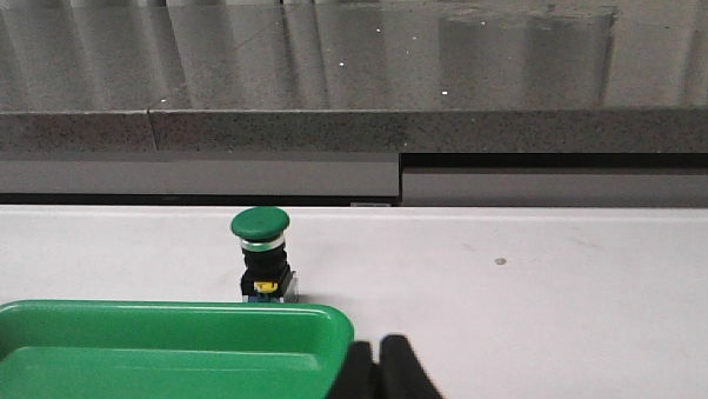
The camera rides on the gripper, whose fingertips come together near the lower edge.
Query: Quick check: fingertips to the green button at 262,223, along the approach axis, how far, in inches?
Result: About 10.0in along the axis.
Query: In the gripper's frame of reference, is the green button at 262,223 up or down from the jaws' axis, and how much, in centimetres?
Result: Move 6.1cm down.
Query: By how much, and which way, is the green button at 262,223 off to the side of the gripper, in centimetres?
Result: It's 7.6cm to the left.
